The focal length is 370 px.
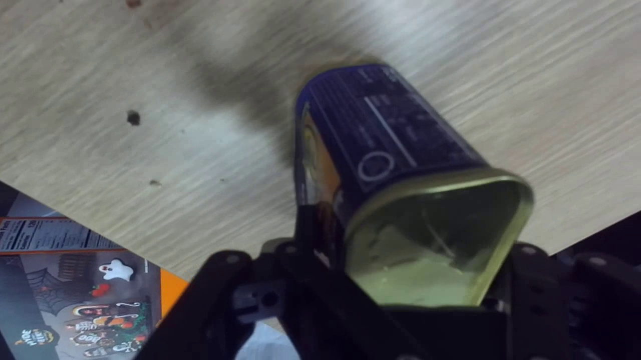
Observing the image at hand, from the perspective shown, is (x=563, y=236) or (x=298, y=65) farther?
(x=563, y=236)

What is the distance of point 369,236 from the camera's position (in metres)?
0.106

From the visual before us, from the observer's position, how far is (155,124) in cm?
13.9

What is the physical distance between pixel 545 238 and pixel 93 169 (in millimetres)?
300

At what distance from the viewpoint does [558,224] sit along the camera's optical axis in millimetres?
274

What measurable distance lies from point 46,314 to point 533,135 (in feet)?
1.552

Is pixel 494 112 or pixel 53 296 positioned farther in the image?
pixel 53 296

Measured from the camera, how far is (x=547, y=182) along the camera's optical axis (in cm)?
23.1

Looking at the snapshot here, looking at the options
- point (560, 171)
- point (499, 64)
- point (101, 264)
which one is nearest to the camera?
point (499, 64)

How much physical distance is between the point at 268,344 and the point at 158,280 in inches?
5.99

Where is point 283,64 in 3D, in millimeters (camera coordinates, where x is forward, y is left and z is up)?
(136, 14, 44)

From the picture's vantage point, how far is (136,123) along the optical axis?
0.449ft

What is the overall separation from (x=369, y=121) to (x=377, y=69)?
32mm

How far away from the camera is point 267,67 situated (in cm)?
13.5

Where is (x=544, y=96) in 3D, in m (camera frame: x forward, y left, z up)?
(0.180, -0.110, 0.042)

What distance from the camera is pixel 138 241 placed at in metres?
0.176

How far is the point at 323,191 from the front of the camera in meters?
0.129

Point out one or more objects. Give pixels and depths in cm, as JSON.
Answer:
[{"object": "squarish can", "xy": [390, 145], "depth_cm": 11.2}]
